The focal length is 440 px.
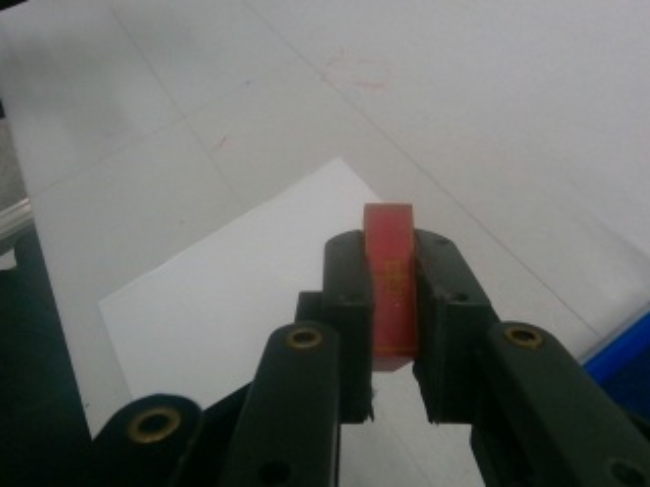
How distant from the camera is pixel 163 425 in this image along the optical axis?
5.9 cm

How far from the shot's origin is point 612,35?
270 millimetres

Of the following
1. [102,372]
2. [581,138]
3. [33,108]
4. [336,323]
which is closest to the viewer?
[336,323]

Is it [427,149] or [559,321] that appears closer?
[559,321]

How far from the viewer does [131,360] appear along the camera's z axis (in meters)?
0.209

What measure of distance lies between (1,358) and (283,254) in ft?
0.671

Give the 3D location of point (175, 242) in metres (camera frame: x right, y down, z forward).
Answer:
(-0.080, -0.001, 0.241)

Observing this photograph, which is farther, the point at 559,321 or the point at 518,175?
the point at 518,175

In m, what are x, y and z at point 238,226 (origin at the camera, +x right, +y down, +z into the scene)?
(-0.046, -0.009, 0.239)

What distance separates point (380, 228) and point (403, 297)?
1.7 cm

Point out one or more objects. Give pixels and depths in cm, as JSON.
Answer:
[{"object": "small red block", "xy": [388, 291], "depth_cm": 9.2}]

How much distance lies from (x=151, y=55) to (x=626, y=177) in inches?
12.90

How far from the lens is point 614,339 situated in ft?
0.520

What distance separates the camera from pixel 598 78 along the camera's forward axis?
0.252m

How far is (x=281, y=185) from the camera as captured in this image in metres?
0.249

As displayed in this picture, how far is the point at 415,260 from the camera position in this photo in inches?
3.67

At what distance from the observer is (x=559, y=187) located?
216 millimetres
